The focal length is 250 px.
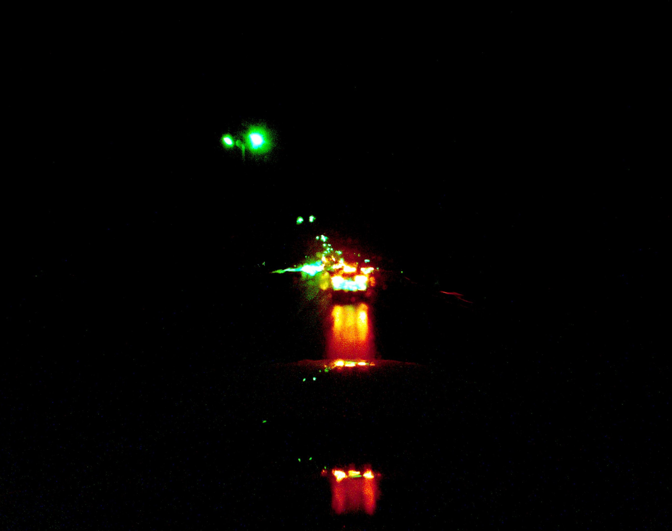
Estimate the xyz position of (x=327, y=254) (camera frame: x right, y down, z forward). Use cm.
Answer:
(-396, -295, 7738)

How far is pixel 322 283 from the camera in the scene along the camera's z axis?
253 ft

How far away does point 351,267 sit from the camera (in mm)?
11928

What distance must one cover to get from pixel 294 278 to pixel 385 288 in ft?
54.8

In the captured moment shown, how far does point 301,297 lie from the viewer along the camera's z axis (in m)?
12.4

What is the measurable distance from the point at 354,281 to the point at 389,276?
20.1 meters

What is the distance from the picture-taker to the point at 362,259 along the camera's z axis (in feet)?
243

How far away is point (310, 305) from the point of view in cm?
968

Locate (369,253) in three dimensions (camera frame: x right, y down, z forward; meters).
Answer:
(8.57, -2.98, 73.90)

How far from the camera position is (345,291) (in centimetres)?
1158

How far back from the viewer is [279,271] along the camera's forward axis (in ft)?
86.0

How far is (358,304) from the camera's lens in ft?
37.7

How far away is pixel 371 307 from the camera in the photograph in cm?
906

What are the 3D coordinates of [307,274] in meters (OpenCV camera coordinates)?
(-5.34, 1.70, 40.62)
